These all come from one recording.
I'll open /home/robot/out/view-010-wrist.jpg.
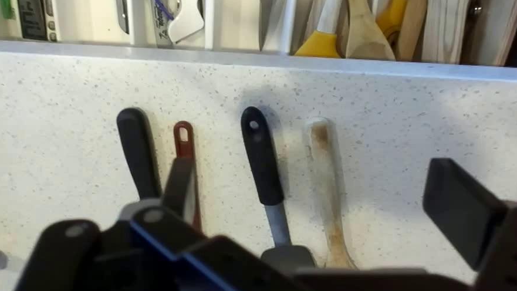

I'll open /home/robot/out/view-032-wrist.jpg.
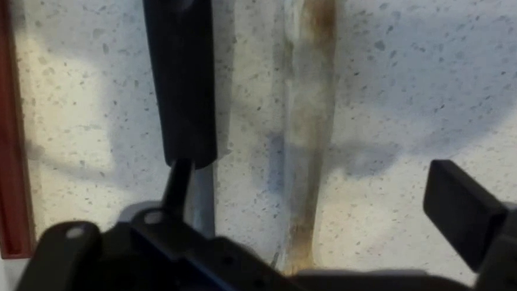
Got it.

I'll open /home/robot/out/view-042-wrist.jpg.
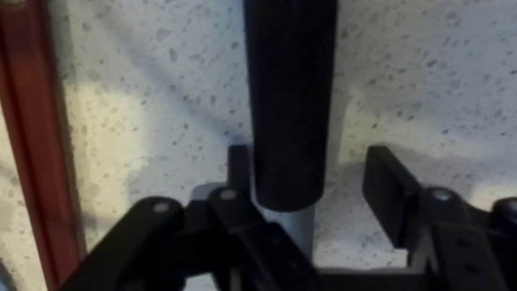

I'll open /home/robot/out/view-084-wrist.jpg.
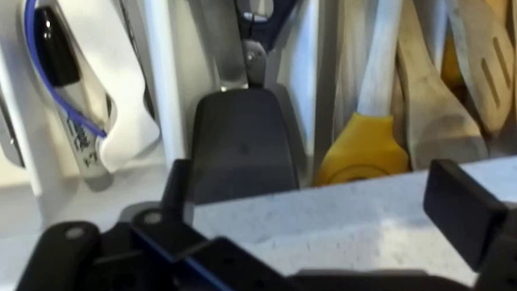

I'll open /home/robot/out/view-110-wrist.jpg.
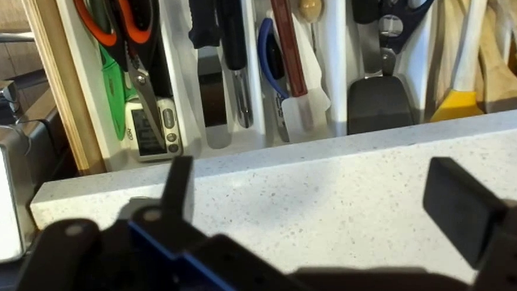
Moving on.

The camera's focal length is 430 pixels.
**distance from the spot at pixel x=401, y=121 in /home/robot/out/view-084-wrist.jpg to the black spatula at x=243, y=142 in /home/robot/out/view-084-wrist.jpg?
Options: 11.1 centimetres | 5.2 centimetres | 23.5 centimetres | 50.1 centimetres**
11.1 centimetres

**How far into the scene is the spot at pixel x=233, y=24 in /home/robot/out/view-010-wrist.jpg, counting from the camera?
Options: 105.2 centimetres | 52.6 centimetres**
52.6 centimetres

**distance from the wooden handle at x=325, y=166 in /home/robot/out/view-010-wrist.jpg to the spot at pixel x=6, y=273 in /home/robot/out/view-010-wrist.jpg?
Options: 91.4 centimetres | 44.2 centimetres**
44.2 centimetres

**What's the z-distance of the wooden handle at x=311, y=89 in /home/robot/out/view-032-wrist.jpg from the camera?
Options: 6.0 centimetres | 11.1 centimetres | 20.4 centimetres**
20.4 centimetres

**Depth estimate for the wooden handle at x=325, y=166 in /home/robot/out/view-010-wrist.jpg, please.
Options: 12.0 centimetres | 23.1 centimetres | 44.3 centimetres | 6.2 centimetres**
44.3 centimetres

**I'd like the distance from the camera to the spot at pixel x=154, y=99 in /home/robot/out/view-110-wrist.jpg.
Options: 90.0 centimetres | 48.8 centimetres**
48.8 centimetres

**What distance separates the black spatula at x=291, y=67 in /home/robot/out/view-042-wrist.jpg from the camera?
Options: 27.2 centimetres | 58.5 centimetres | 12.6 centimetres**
12.6 centimetres

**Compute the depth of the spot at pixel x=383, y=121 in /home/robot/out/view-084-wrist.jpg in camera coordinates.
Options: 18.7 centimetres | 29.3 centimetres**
29.3 centimetres

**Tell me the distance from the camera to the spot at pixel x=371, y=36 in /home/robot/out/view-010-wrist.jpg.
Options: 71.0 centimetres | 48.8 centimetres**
48.8 centimetres

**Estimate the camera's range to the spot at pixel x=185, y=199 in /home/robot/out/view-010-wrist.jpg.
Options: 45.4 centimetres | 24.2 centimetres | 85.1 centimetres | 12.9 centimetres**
12.9 centimetres

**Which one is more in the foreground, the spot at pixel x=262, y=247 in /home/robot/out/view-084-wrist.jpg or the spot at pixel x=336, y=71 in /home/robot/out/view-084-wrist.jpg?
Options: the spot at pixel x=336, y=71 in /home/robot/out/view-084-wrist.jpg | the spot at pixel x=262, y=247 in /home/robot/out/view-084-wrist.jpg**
the spot at pixel x=262, y=247 in /home/robot/out/view-084-wrist.jpg

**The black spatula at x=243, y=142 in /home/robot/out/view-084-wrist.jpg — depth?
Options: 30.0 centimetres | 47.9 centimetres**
30.0 centimetres

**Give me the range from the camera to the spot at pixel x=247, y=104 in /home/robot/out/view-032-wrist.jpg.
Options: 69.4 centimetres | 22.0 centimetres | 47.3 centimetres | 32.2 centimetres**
22.0 centimetres

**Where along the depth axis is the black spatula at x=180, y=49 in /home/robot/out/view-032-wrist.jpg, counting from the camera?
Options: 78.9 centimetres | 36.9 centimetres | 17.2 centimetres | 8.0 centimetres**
17.2 centimetres

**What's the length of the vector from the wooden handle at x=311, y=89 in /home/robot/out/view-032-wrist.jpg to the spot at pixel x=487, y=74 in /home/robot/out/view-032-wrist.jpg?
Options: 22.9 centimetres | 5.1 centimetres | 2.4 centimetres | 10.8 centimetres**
10.8 centimetres

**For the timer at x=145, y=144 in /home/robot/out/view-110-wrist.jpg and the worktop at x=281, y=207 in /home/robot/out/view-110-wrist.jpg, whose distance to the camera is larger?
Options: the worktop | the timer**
the timer

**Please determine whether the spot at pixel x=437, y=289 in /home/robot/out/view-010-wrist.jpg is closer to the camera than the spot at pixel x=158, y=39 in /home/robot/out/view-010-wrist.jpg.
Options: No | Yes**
Yes

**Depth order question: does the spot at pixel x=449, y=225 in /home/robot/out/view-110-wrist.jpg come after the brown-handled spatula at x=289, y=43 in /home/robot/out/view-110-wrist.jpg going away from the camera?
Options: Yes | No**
No

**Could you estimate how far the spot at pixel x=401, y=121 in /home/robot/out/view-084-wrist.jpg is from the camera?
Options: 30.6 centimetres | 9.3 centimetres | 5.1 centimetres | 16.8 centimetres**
30.6 centimetres

